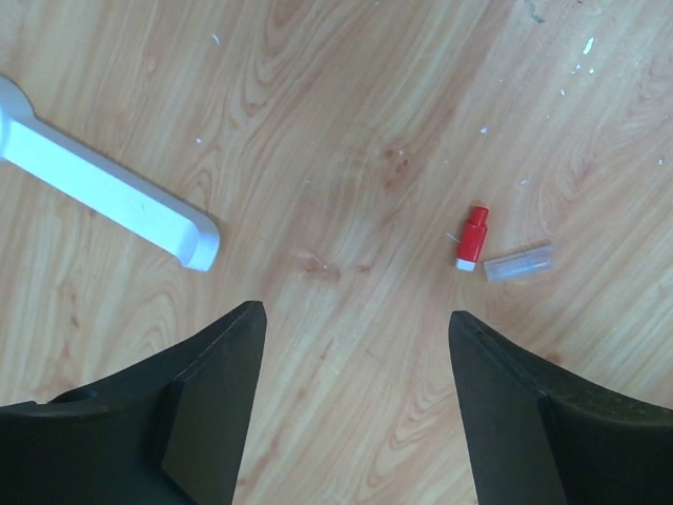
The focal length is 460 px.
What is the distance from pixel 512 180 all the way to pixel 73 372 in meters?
0.38

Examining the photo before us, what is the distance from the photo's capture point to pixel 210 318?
1.134 feet

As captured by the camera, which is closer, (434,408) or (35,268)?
(434,408)

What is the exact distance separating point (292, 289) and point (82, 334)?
7.33 inches

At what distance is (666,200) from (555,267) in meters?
0.07

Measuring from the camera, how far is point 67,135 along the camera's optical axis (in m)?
0.33

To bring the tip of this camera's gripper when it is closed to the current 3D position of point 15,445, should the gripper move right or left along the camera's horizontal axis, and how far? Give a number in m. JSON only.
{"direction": "left", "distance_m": 0.039}

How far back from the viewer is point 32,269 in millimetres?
365

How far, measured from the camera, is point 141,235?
1.024ft

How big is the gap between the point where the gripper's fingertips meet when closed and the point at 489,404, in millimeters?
59

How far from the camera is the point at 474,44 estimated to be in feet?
0.84

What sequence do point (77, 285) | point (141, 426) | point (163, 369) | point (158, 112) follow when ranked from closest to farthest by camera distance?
point (141, 426) < point (163, 369) < point (158, 112) < point (77, 285)

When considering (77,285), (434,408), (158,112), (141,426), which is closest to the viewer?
(141,426)

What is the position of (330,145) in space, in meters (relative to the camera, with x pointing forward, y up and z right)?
(0.291, 0.068, -0.003)

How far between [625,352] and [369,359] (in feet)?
0.56

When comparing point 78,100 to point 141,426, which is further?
point 78,100

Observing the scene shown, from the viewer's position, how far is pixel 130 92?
307 millimetres

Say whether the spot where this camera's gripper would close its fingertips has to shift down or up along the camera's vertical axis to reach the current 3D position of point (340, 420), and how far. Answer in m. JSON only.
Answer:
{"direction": "down", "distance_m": 0.110}

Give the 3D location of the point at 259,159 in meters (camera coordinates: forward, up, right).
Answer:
(0.303, 0.061, -0.051)

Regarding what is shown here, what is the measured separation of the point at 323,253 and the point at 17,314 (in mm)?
268

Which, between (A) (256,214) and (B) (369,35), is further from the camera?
(A) (256,214)

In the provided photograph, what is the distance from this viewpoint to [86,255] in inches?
13.82

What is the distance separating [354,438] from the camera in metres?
0.35

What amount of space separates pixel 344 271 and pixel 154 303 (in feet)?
0.50

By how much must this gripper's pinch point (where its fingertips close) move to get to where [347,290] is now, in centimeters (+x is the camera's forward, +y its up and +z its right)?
(16.8, -0.7, 0.2)

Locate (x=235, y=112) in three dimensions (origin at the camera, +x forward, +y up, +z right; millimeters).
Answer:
(297, 91, -65)

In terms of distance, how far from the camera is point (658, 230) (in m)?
0.27
